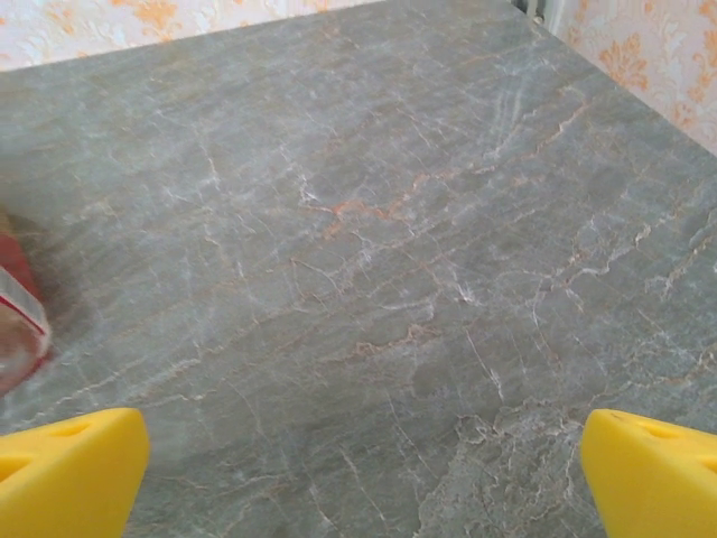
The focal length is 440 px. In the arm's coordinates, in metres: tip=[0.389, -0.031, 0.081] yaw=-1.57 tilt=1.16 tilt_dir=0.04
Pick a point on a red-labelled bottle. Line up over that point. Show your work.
Red-labelled bottle: pixel (16, 325)
Spot straight below the gripper: (382, 501)
Gap right in the image ≈ -0.136 m
Gap up in the image ≈ 0.056 m
Image right, in the arm's axes = (cos(yaw), sin(yaw)) = (cos(-1.57), sin(-1.57)) = (0.001, -1.000)
Image up, in the arm's axes = (-sin(yaw), cos(yaw)) = (1.000, 0.001)
Move = gap right × image right + gap up × image up = -0.136 × (0.001, -1.000) + 0.056 × (1.000, 0.001) = (0.056, 0.136) m
Target = tip + move = (0.389, -0.031) + (0.056, 0.136) = (0.445, 0.105) m
Distance to move = √(0.056² + 0.136²) = 0.147 m
Lined up before moving (within 0.02 m)? 0.147 ≥ 0.02, so no
